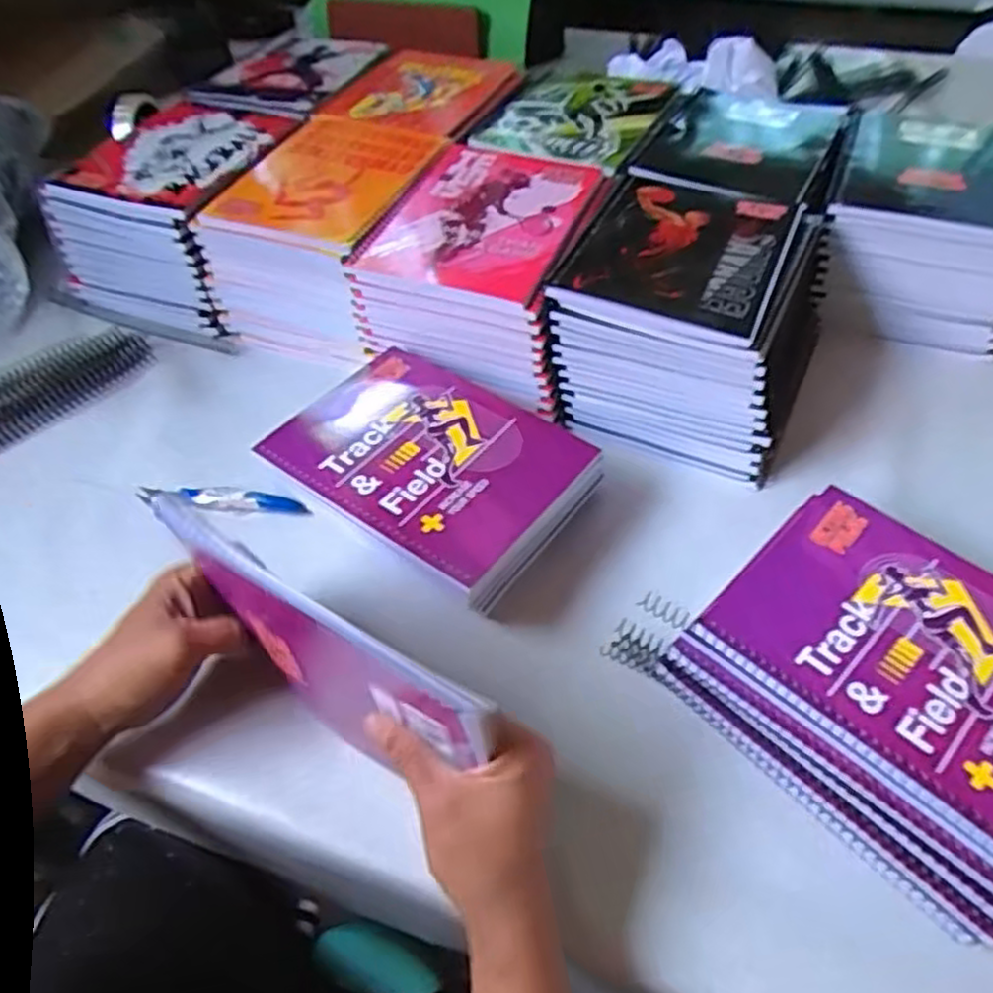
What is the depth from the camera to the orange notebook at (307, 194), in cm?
65.0
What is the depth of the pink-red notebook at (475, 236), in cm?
59.5
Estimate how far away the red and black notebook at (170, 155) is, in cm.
69.2
